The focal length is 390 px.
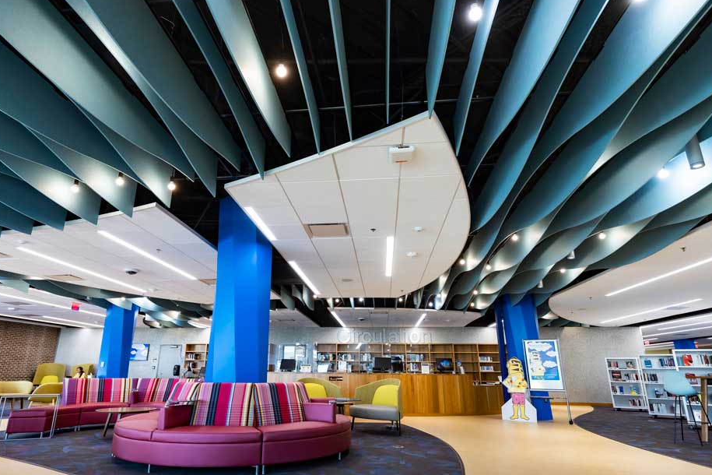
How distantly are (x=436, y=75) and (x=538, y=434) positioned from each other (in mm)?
6926

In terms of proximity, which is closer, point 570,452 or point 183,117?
point 183,117

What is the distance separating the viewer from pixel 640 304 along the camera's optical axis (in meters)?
11.0

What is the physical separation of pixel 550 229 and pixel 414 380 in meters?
6.31

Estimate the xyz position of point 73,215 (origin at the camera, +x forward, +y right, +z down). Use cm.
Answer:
(584, -426, -32)

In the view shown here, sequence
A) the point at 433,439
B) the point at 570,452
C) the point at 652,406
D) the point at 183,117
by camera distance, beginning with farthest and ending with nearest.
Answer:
the point at 652,406
the point at 433,439
the point at 570,452
the point at 183,117

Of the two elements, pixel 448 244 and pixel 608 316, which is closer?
pixel 448 244

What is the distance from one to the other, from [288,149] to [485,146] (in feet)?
6.63

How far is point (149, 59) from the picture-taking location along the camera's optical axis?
2.86 m

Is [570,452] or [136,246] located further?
[136,246]

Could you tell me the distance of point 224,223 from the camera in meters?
6.06

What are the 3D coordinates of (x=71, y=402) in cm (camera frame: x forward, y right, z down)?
(718, -547, 316)

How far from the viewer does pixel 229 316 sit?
5539mm

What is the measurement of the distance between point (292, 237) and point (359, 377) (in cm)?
594

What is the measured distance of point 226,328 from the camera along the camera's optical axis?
18.0ft

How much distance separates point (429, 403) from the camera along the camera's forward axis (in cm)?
1056

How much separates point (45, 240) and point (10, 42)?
4968mm

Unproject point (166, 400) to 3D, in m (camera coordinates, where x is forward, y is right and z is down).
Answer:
(5.25, -2.63, 2.27)

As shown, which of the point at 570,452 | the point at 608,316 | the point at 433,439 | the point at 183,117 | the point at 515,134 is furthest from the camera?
the point at 608,316

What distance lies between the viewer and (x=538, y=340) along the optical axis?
9684 millimetres

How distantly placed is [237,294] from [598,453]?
5.48m

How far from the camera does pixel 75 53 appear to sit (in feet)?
9.81

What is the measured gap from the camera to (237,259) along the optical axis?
19.1ft
